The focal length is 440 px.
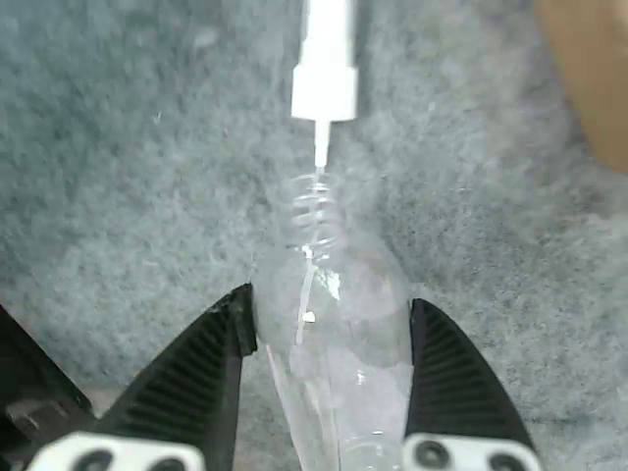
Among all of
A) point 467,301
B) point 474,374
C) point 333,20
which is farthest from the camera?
point 467,301

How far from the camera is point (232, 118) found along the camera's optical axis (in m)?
0.17

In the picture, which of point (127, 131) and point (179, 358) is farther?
point (127, 131)

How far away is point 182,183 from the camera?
180 mm

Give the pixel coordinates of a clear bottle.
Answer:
[335,343]

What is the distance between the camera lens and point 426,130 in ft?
0.57

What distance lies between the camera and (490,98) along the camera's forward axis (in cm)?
17.2

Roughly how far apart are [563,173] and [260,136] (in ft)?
0.41

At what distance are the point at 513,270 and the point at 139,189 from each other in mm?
165

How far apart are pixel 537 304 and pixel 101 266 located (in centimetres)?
19.7

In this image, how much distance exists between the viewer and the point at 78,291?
0.645ft

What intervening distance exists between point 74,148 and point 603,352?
25.7 centimetres

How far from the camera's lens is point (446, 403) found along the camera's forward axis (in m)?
0.09

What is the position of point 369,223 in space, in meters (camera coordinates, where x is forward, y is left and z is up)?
(0.189, -0.020, 0.006)

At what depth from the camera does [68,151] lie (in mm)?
174

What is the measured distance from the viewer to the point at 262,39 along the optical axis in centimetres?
16.1

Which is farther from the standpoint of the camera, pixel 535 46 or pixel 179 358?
pixel 535 46

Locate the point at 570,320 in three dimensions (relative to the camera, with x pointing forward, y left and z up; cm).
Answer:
(21.1, -11.7, -4.0)
